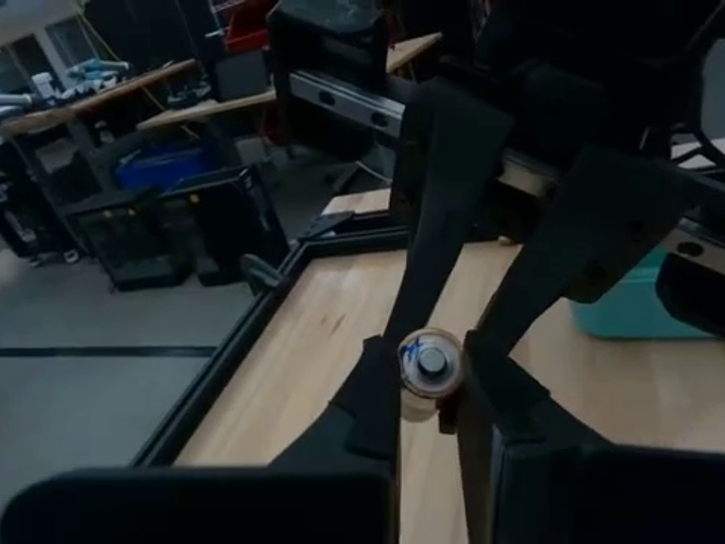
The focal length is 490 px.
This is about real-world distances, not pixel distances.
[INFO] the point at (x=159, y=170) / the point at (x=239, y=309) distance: 1.22 metres.
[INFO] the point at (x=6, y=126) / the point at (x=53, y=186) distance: 0.44 metres.
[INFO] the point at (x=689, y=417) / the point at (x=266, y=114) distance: 3.36 metres.
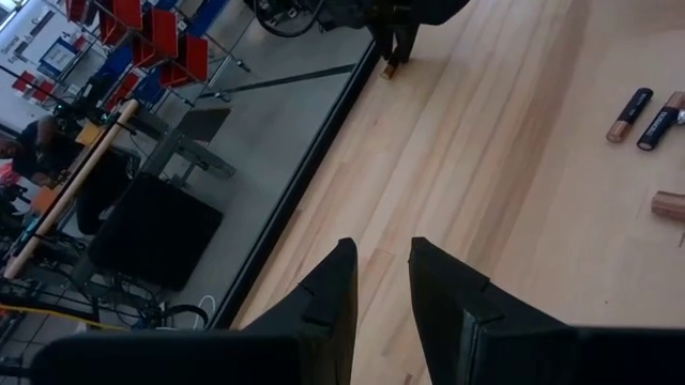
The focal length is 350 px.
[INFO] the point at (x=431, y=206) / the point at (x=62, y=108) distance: 2.86 metres.
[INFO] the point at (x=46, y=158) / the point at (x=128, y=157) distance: 0.48 metres.
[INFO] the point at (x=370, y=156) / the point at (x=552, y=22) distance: 0.23 metres.
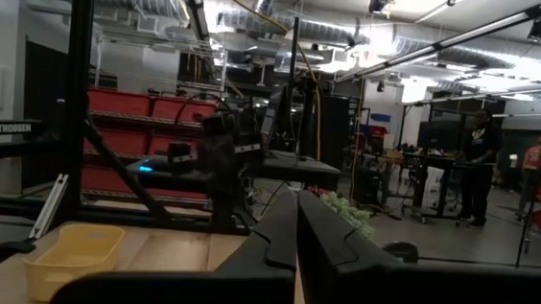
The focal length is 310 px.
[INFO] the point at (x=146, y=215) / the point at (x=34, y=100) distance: 3.35 metres.
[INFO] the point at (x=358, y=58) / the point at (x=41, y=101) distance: 4.39 metres.
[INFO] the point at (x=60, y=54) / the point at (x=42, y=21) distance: 0.57 metres.
